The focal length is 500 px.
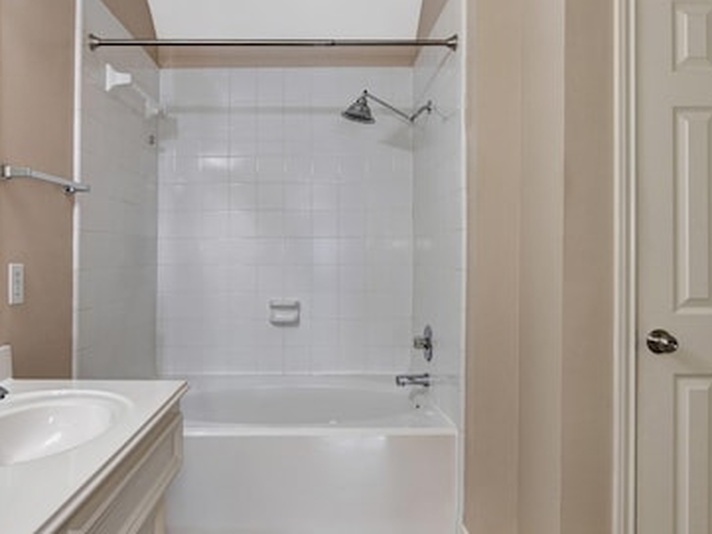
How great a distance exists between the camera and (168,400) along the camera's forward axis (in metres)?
1.20

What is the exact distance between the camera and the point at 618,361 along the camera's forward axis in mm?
1534

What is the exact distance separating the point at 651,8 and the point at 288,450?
1.90 meters

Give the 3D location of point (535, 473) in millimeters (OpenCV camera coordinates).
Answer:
(570, 672, 1738)

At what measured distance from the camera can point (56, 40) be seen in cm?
165

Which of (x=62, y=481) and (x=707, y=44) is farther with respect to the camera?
(x=707, y=44)

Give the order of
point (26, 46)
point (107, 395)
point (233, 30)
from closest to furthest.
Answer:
point (107, 395) < point (26, 46) < point (233, 30)

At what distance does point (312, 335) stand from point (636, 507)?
1811 millimetres

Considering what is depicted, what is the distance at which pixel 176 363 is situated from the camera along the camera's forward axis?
9.53ft

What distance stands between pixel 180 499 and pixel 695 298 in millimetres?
1891

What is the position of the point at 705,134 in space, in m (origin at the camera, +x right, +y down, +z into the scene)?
(1.00, -0.39, 1.54)

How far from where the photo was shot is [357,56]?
293 centimetres

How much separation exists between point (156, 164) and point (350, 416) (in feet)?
5.96

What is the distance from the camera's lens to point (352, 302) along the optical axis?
3.01m

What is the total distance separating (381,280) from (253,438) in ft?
4.35

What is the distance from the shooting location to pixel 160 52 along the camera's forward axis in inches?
110

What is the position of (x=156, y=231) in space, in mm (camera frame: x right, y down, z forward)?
(-1193, -214, 2858)

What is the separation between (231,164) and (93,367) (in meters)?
1.43

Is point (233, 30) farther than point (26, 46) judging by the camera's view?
Yes

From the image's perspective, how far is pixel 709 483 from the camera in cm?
158

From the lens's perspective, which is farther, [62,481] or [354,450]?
[354,450]

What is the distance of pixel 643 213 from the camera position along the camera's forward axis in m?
1.54

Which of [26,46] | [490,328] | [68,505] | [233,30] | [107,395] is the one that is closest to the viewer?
[68,505]
